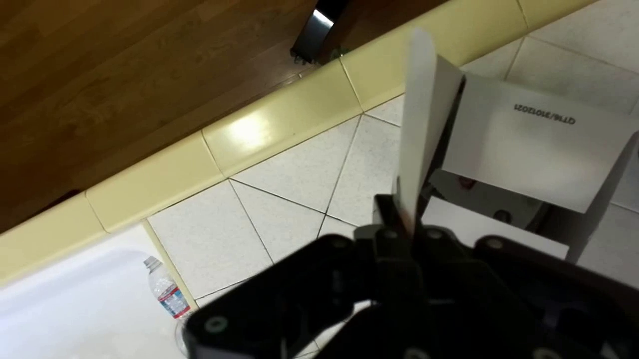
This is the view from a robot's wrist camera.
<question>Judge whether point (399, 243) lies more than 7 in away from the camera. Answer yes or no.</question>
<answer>No.</answer>
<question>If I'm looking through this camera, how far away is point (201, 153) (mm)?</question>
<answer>373 mm.</answer>
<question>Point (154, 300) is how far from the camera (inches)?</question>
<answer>24.2 in.</answer>
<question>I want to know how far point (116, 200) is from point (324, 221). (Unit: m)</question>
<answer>0.228 m.</answer>
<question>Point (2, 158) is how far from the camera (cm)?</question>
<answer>146.8 cm.</answer>
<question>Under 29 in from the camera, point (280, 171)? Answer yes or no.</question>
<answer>Yes.</answer>
